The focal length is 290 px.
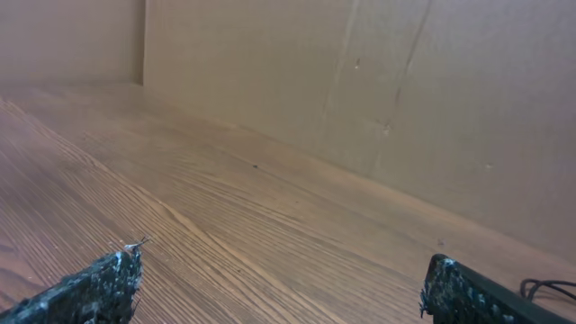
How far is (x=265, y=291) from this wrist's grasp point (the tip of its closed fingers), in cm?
25.2

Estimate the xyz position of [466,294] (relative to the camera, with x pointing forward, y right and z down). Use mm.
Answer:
(75, 47, 35)

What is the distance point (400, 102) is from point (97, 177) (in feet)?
1.83

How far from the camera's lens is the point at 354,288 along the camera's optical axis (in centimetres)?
34.7

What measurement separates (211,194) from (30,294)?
0.25 metres

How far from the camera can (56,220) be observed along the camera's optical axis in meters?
0.36

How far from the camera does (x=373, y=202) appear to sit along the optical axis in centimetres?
55.0

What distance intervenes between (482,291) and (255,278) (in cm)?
29.5

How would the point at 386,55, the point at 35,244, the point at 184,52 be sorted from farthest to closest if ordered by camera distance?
the point at 184,52, the point at 386,55, the point at 35,244

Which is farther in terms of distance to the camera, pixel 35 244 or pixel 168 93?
pixel 168 93

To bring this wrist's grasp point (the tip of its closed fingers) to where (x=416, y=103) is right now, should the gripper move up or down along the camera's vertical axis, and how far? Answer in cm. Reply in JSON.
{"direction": "up", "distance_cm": 14.6}

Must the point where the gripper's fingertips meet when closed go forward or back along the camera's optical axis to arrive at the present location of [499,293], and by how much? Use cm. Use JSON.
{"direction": "back", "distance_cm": 2.8}

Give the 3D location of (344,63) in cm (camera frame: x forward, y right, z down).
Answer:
(62.2, 12.5, -20.7)

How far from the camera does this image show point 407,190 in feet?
2.01

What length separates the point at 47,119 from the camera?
2.015ft

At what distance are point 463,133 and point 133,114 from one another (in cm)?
74.1

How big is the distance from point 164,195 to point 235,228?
0.421 feet

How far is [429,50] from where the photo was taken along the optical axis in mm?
534

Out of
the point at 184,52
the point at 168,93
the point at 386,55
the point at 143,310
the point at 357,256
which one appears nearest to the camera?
the point at 143,310

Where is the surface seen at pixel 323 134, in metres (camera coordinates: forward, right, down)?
(0.686, 0.089, -0.061)

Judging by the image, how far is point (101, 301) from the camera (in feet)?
0.25

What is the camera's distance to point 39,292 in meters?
0.27

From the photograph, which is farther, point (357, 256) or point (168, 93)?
point (168, 93)

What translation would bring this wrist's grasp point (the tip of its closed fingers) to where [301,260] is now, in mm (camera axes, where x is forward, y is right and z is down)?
(280, 20, 94)

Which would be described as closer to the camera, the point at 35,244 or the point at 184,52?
the point at 35,244

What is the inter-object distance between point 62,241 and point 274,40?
577 millimetres

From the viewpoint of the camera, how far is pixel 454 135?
0.54 metres
